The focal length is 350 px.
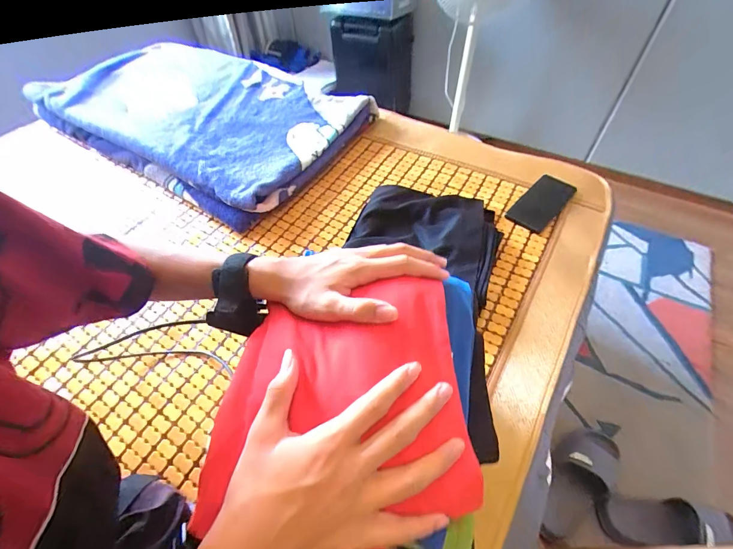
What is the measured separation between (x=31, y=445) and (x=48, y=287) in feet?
0.34

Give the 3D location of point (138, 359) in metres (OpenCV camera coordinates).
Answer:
(-0.375, 0.140, 0.567)

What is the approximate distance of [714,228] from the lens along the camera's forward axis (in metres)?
1.56

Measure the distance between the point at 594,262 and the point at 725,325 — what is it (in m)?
0.95

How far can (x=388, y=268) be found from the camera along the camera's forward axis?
0.35 meters

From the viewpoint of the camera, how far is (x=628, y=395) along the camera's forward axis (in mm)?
1043

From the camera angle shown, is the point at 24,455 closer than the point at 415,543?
Yes

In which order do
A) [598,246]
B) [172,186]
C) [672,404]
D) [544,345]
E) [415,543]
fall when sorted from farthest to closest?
[672,404] > [172,186] > [598,246] > [544,345] > [415,543]

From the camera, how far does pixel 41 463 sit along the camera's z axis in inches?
9.05

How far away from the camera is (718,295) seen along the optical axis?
1232 mm

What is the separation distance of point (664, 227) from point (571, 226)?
55.02 inches

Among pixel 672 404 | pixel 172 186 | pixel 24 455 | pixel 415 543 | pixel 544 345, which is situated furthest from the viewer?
pixel 672 404

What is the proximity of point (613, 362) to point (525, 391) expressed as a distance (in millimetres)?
806

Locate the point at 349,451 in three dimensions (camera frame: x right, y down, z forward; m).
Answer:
(-0.012, 0.128, 0.250)

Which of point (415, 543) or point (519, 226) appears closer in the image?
point (415, 543)

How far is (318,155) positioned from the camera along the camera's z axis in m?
0.80

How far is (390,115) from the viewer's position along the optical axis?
997 mm

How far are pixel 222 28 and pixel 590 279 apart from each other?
213.8 cm

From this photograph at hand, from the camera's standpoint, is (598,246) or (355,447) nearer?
(355,447)

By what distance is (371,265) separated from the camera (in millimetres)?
354

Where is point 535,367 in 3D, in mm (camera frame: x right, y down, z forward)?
(254, 140, 518)

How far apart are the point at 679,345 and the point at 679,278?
0.960 feet

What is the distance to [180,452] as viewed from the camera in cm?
48.5
